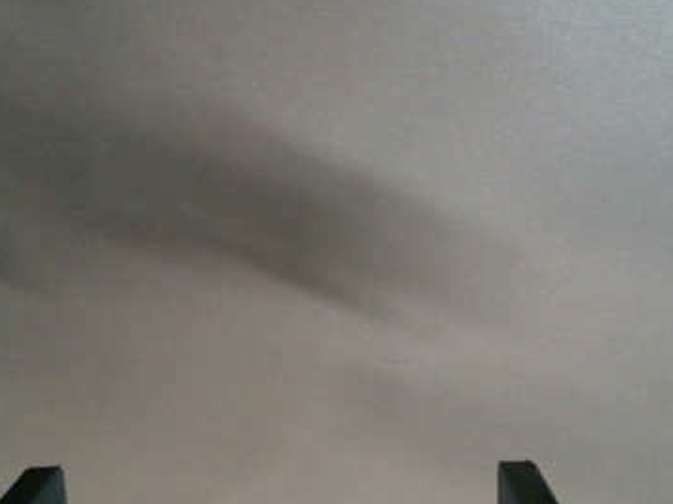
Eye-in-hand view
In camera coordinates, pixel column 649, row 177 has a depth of 20.4 cm.
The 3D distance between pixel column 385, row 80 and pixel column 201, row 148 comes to 5.7 cm.
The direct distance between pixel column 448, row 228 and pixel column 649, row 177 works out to 5.8 cm.
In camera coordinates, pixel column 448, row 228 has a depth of 21.7 cm.
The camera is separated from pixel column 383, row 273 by 22.6 cm.
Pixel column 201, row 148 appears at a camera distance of 21.2 cm.
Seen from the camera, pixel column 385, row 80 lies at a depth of 19.8 cm.
